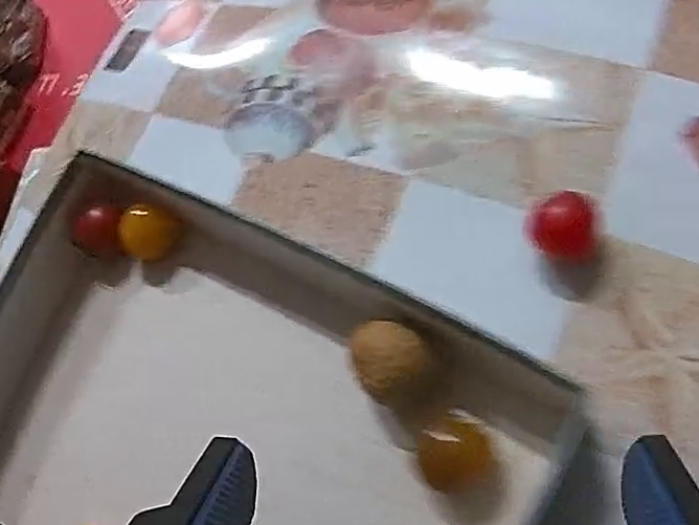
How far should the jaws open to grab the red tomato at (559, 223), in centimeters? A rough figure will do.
2 centimeters.

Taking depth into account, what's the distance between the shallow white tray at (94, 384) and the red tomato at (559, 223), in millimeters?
179 millimeters.

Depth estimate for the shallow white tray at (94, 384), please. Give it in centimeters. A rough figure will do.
22 centimeters.

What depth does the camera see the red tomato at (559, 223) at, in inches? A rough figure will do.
7 inches.

